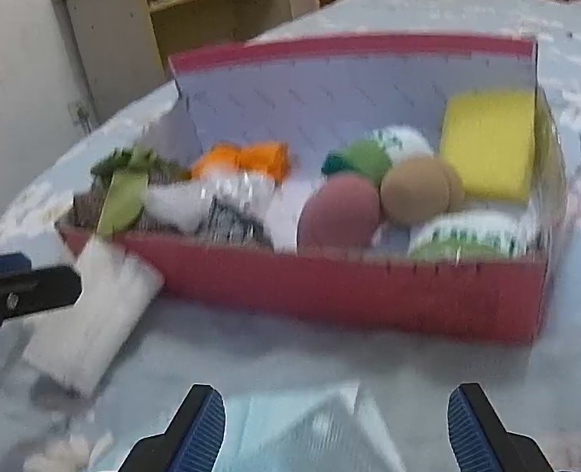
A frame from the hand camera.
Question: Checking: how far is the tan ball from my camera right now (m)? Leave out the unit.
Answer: 0.226

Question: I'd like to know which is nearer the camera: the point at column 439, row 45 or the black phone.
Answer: not in frame

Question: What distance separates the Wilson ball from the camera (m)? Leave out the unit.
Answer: no Wilson ball in view

